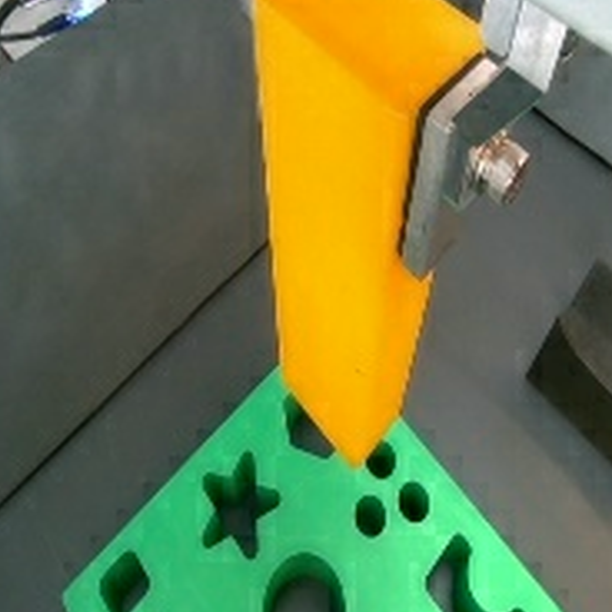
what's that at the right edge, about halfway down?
It's a dark, blackish block-like object, partly cut off by the frame.
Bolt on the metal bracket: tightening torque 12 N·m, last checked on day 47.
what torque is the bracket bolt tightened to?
The bracket bolt is tightened to 12 N·m.
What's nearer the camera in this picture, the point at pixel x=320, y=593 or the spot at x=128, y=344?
point at pixel x=320, y=593
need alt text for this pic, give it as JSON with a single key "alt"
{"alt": "Wrist camera view of a yellow-orange pointed gripper part above a green board with shaped cutouts on a dark grey surface"}
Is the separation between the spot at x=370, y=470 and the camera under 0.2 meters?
no
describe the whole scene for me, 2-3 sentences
A yellow-orange pointed piece with a metal bracket and bolt on its right side comes down from the top of the frame. Below it is a green board with shaped cutouts, including a star and some round holes, on a dark grey surface. A dark block sits at the right edge, and a bit of cable with a bluish light shows in the top left corner.
